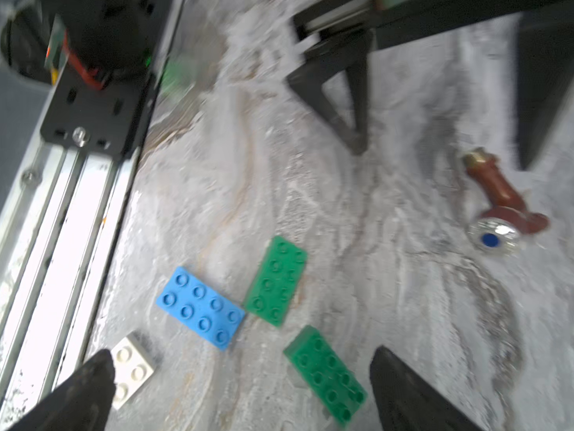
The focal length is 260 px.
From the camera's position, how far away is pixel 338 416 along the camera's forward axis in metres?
0.228

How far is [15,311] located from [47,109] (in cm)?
16.4

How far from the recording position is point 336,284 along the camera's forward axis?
26.3cm

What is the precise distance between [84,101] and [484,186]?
0.436m

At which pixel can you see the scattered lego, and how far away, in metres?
(200, 307), 0.205 metres

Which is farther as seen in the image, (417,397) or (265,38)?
(265,38)

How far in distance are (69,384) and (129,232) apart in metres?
0.171

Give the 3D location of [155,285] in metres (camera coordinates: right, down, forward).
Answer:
(-0.115, 0.057, 0.213)

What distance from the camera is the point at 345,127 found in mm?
220

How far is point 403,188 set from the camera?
0.316 meters

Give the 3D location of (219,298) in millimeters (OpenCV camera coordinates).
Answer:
(-56, 63, 209)

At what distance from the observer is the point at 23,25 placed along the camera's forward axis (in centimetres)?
21.7

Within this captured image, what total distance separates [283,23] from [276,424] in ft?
1.299

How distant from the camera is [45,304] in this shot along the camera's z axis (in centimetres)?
18.1

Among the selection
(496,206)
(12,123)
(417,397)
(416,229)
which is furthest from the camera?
(496,206)

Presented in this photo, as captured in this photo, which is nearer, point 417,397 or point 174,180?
point 417,397

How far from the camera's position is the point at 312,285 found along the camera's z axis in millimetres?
255

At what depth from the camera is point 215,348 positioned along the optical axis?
0.216 metres
